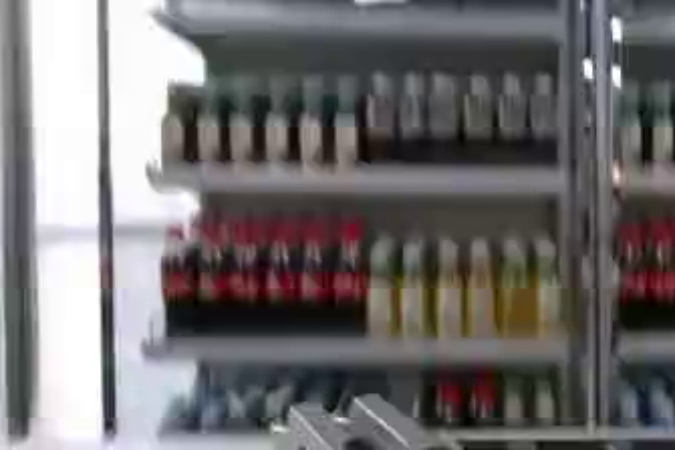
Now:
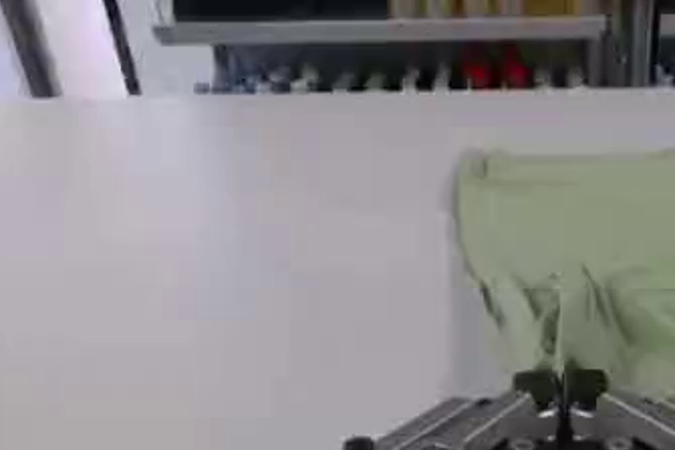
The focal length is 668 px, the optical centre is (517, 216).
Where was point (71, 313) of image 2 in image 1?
out of view
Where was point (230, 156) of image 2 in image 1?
out of view
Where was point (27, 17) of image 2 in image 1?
[24, 326]
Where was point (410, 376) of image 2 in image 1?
out of view
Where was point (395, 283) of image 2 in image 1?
out of view
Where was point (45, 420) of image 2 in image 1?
out of view
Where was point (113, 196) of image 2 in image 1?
out of view
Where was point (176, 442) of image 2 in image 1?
out of view
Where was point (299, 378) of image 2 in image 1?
out of view
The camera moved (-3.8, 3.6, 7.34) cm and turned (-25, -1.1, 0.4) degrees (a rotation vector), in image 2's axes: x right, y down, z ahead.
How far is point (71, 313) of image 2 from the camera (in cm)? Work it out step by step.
Match in image 1: out of view, so can't triangulate
Estimated depth ~ 35.4 cm
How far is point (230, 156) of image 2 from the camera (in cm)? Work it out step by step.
Match in image 1: out of view, so can't triangulate
Estimated depth ~ 53.8 cm
